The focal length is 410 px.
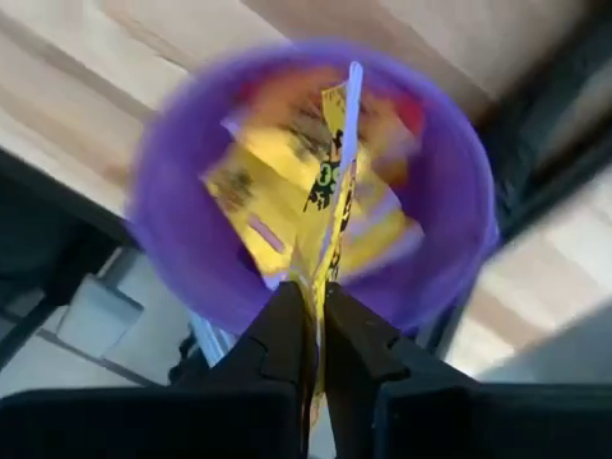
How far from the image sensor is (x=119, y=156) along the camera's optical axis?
0.287 meters

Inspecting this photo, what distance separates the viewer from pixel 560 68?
0.222 m

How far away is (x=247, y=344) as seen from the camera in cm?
7.0

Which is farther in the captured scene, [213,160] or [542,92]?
[542,92]

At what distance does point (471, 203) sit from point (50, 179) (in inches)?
11.50

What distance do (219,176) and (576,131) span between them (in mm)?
199

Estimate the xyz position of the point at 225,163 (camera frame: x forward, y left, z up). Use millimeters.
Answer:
(169, 34, 27)

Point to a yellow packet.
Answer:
[335,152]

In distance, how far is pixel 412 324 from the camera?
19.2cm

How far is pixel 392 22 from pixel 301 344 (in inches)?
8.38

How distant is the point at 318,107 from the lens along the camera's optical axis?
15.5 cm

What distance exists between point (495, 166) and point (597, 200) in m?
0.104

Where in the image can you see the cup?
(460,191)

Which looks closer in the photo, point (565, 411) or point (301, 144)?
point (565, 411)

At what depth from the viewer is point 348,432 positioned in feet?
0.246

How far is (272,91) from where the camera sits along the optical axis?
0.500 ft

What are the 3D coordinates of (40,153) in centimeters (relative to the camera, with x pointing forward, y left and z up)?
(29.0, 19.6, 5.6)

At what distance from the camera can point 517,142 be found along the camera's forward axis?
217 mm
